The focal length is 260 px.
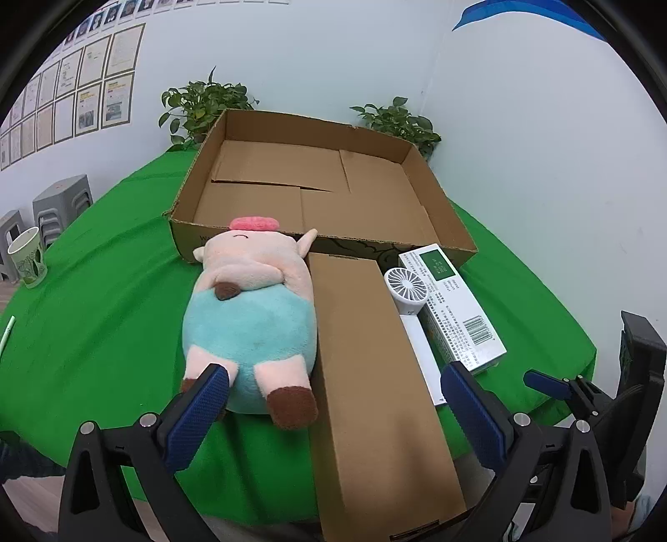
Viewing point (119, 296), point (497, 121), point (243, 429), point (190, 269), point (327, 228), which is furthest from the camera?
point (497, 121)

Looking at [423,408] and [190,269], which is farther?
[190,269]

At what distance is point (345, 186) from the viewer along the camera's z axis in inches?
18.18

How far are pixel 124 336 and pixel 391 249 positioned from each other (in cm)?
33.7

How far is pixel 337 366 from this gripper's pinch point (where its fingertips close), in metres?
0.040

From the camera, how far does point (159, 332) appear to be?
8.41 inches

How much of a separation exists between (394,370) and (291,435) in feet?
0.324

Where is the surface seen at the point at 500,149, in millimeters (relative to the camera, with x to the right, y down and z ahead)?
(606, -494, 671)

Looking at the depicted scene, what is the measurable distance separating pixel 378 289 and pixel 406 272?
0.057 metres

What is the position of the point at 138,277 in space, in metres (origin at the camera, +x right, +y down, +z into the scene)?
(-0.250, -0.011, 0.258)

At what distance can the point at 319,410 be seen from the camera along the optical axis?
0.504ft

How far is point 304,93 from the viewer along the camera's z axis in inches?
39.32

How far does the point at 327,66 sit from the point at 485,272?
1.185m

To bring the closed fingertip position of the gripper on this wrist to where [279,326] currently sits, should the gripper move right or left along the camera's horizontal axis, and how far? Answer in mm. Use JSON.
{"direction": "left", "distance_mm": 31}

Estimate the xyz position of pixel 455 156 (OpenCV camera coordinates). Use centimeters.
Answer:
(53.5, -56.3, 91.1)

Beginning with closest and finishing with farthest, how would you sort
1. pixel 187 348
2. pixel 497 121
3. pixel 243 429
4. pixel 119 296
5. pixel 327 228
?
pixel 187 348, pixel 243 429, pixel 119 296, pixel 327 228, pixel 497 121

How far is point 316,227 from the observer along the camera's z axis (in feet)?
1.243

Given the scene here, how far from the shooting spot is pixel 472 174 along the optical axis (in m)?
0.828

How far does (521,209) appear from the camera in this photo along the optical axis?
627 mm

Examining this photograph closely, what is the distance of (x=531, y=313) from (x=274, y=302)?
526 mm

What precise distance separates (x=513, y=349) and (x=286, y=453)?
0.355 meters

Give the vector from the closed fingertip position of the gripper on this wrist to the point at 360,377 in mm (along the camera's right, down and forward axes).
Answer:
(19, 27, 32)

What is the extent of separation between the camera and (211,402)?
8.7 centimetres

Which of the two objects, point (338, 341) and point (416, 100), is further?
point (416, 100)

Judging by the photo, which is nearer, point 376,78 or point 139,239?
point 139,239

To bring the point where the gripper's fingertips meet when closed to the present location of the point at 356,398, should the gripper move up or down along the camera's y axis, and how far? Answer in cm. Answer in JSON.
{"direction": "down", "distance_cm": 3.7}

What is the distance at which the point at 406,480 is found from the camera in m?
0.109
